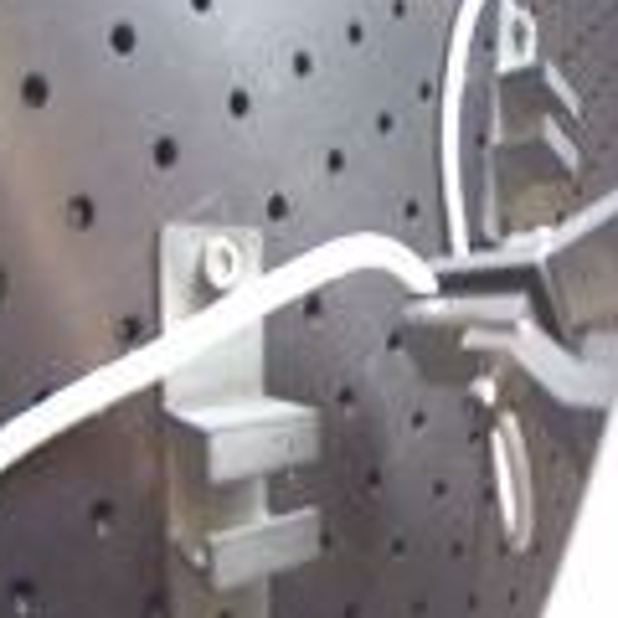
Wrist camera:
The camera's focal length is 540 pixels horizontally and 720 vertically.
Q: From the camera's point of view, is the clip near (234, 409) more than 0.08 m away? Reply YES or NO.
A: YES.
